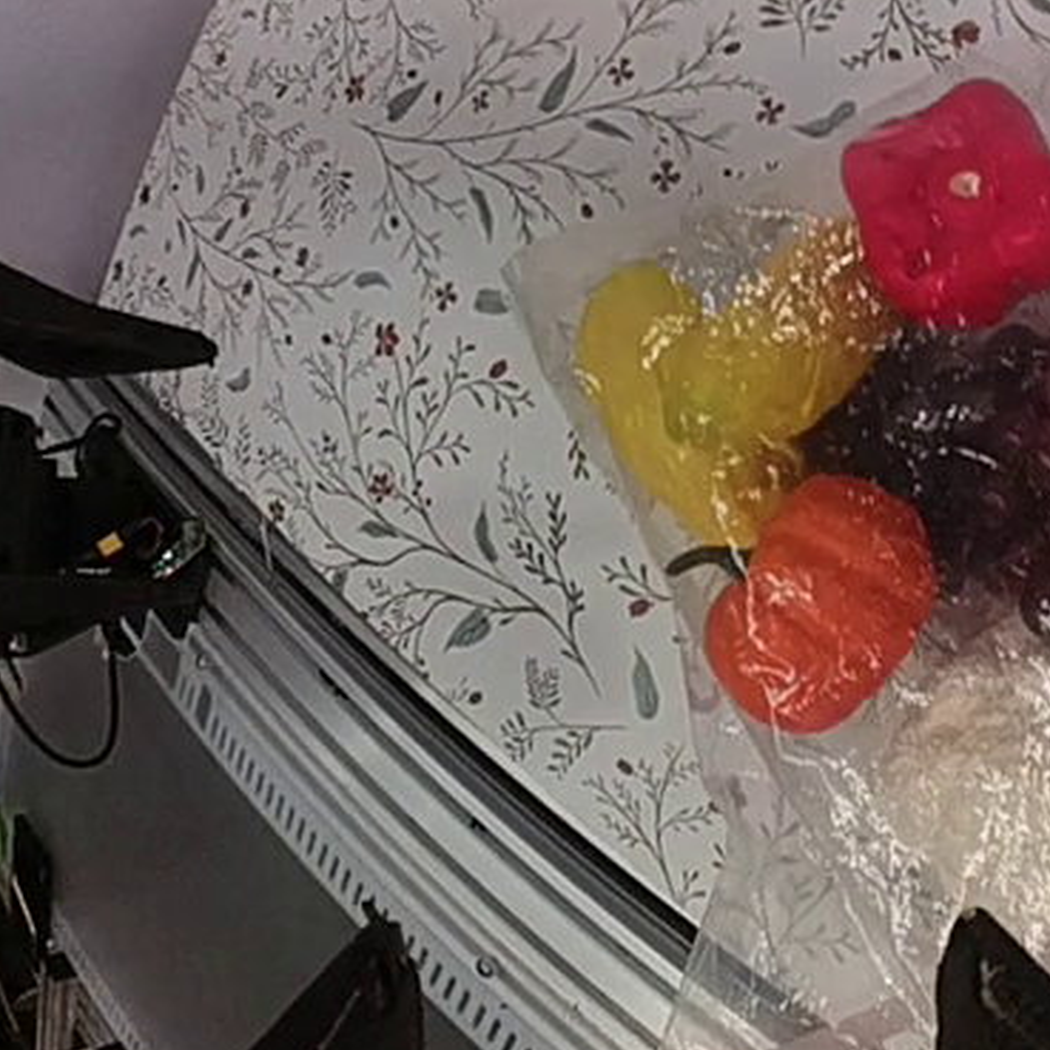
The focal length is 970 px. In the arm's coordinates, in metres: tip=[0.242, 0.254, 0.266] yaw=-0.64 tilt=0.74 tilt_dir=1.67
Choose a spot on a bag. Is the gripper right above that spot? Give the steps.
Bag: pixel (863, 385)
Going straight down, the gripper lands at: (1034, 685)
Error right in the picture: about -0.048 m
Error up in the picture: about 0.093 m
Picture right, in the arm's axes = (cos(yaw), sin(yaw)) = (cos(-0.64), sin(-0.64)) = (0.802, -0.597)
Picture up, in the arm's axes = (-sin(yaw), cos(yaw)) = (0.597, 0.802)
Move = error right * picture right + error up * picture up = -0.048 * (0.802, -0.597) + 0.093 * (0.597, 0.802) = (0.017, 0.103) m
Target = tip + move = (0.242, 0.254) + (0.017, 0.103) = (0.259, 0.357) m
Distance to move = sqrt(0.017^2 + 0.103^2) = 0.104 m
Lined up (within 0.02 m)? 0.104 >= 0.02, so no
